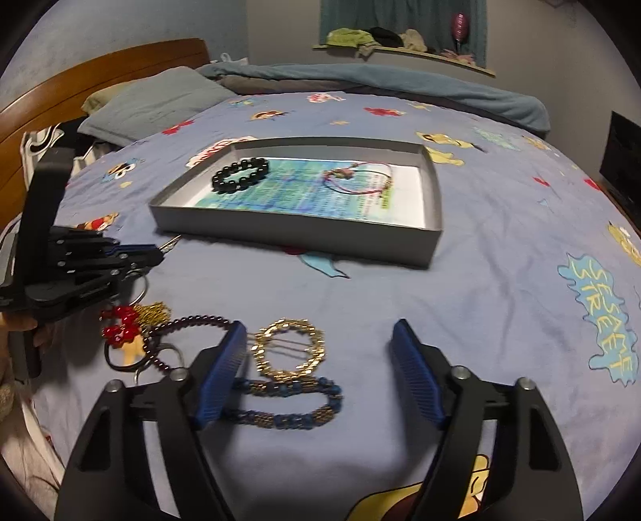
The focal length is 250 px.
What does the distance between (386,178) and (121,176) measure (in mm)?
541

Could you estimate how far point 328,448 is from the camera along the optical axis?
90 mm

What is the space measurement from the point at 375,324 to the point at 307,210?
142 millimetres

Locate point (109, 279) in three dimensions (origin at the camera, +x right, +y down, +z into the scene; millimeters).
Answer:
(-157, 12, 138)

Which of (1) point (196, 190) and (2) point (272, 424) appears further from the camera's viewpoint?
(1) point (196, 190)

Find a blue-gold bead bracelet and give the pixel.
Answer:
(289, 405)

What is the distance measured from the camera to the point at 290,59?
5.574 ft

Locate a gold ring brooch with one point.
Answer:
[291,351]

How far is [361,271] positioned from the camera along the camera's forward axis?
174 millimetres

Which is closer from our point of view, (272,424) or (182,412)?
(182,412)

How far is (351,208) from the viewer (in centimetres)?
23.7

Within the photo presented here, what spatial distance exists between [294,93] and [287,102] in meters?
0.211

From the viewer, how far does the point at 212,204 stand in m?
0.270

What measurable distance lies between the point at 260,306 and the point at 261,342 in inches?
1.16

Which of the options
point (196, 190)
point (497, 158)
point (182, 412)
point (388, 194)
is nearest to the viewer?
point (182, 412)

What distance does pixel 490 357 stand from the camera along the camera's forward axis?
0.365 ft

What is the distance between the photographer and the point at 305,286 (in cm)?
16.8

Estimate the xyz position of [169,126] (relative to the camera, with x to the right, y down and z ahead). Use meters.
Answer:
(-0.502, -0.462, 0.632)

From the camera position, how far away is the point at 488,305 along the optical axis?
14.0 centimetres

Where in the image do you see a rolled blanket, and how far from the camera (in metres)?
[374, 75], 0.843 metres
